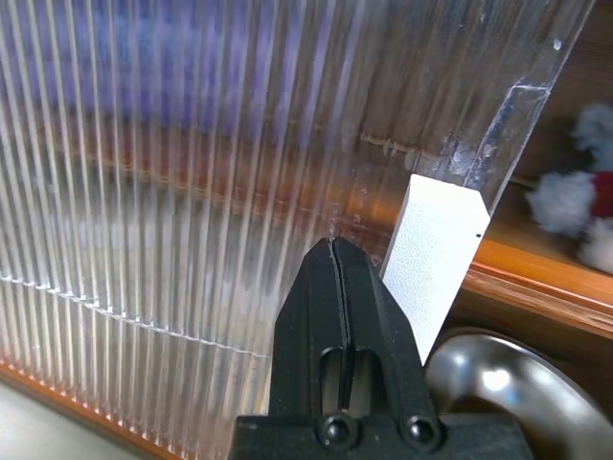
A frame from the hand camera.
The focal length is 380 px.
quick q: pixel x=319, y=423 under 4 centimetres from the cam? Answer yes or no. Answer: No.
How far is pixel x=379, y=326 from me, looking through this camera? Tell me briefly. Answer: Maybe 8.1 centimetres.
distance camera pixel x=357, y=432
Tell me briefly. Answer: The depth is 6.6 centimetres.
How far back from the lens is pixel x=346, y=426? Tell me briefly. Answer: The depth is 6.6 centimetres.
